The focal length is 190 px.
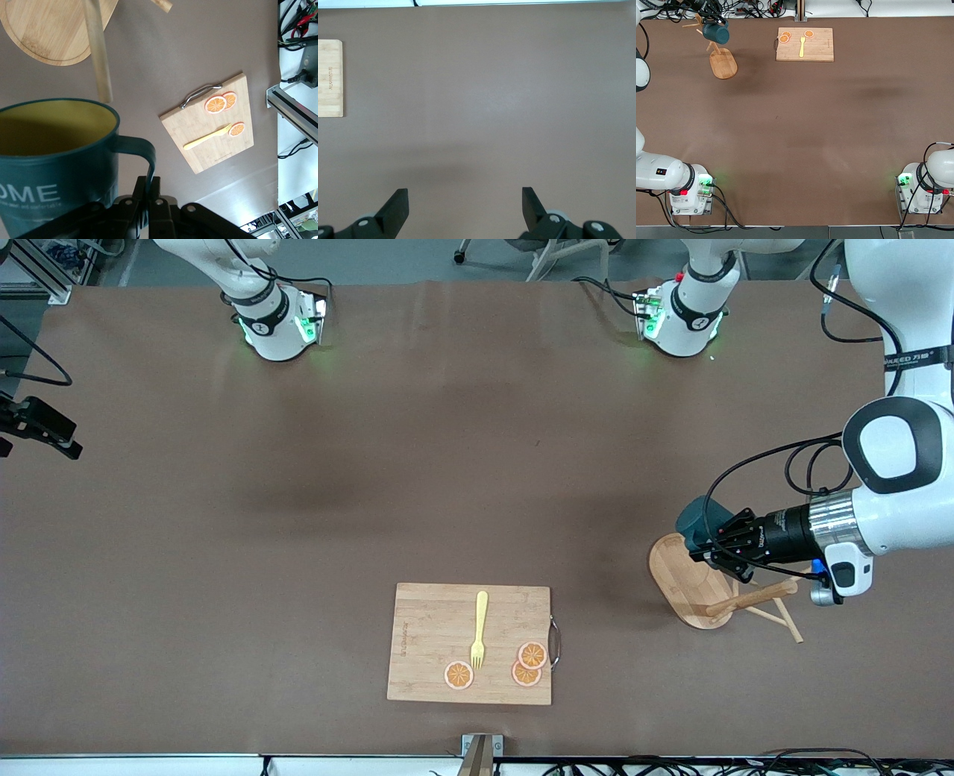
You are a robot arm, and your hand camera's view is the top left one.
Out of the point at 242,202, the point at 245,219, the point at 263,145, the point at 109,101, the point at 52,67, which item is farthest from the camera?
the point at 245,219

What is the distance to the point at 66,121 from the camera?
0.157 meters

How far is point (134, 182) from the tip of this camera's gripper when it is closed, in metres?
0.534

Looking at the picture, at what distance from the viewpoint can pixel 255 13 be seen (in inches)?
15.37

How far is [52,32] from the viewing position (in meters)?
0.306

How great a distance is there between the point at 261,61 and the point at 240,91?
0.086 m

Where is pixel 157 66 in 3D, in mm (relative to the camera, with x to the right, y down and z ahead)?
(-7, -116, 407)

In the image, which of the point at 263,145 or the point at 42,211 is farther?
the point at 263,145

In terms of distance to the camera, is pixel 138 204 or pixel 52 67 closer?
pixel 138 204

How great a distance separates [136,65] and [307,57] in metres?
0.447

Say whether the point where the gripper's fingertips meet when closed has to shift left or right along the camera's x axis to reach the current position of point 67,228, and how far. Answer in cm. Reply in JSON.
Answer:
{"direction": "left", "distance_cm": 3.6}

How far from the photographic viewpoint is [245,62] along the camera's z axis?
0.462m

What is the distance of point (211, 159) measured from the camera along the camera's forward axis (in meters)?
0.678

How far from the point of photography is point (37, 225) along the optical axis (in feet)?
0.346

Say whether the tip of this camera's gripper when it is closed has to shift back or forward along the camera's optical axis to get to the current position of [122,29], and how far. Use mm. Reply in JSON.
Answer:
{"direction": "forward", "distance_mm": 177}

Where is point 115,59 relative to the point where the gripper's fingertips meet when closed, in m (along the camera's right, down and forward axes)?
(-0.077, -0.183, 0.208)

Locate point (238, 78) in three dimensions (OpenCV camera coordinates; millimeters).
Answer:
(191, -106, 473)

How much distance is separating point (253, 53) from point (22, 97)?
509 millimetres

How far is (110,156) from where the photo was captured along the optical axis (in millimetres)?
114

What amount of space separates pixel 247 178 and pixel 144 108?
2.295 ft

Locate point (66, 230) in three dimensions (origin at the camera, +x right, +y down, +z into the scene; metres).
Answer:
(-0.046, 0.053, 0.093)

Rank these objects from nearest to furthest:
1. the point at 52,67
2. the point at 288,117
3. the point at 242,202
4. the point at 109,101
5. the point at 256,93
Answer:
the point at 109,101 → the point at 52,67 → the point at 288,117 → the point at 256,93 → the point at 242,202

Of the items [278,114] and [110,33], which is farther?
[278,114]

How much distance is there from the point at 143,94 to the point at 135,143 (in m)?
0.332

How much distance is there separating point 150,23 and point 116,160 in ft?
0.988

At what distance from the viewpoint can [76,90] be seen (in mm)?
391

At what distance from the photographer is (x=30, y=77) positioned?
35.0cm
